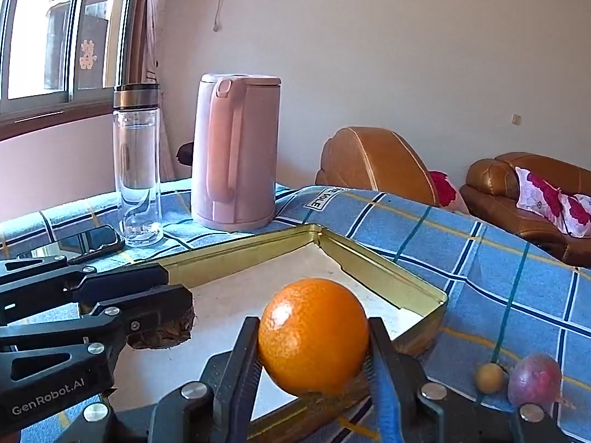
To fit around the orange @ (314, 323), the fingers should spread 33 mm.
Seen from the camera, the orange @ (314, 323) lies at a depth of 93 mm.
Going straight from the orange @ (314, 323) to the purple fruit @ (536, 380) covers 222 mm.
